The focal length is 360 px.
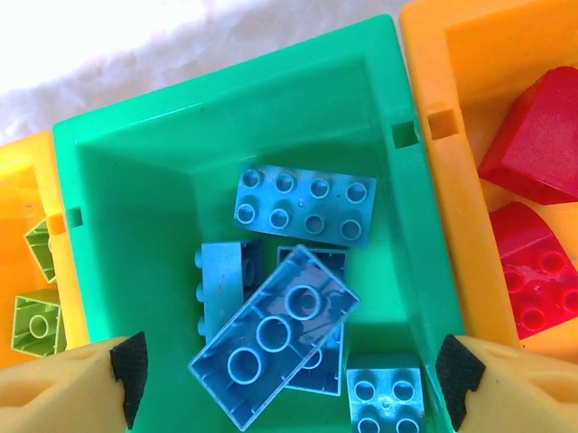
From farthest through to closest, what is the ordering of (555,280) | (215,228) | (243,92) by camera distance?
1. (215,228)
2. (555,280)
3. (243,92)

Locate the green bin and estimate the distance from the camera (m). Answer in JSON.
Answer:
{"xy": [135, 153], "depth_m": 0.143}

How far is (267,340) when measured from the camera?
12.9 centimetres

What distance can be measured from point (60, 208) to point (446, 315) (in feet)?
0.437

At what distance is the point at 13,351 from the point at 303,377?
0.558 ft

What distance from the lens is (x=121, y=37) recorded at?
0.692ft

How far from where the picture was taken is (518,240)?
5.50 inches

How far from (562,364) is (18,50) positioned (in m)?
0.314

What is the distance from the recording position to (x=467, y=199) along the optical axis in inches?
3.67

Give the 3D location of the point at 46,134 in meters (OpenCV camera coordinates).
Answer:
(-0.090, -0.032, 0.130)

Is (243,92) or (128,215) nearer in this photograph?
(243,92)

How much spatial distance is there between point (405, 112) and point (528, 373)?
68 millimetres

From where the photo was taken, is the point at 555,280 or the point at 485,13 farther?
the point at 555,280

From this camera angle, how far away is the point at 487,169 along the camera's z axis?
14.8cm

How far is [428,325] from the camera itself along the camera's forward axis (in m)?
0.097

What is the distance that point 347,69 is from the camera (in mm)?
108

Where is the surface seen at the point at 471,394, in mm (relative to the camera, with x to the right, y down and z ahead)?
(40, 39, 78)

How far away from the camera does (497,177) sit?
0.148m
